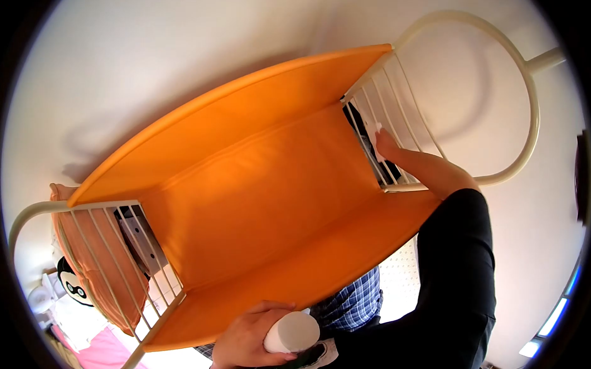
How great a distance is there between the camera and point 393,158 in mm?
440

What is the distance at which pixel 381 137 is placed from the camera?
0.497m

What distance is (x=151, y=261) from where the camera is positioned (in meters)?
0.508

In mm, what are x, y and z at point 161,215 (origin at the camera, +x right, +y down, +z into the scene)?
(-425, 102, 502)

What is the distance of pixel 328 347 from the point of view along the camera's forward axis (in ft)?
0.670

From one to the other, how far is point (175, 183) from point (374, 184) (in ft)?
2.048

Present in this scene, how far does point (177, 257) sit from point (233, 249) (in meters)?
0.198

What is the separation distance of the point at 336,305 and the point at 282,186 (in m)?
0.342

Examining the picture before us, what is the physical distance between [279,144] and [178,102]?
0.302 metres

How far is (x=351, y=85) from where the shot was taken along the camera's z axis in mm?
483

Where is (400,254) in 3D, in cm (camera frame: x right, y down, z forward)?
(37.0, 24.9, 58.1)

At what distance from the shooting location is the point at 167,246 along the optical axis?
0.496 m

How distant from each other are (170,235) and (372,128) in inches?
27.71

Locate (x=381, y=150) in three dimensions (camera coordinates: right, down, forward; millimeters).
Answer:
(233, -90, 481)

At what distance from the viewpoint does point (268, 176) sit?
1.771 ft

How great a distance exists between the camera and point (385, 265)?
56.0cm

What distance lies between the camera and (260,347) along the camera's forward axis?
175mm
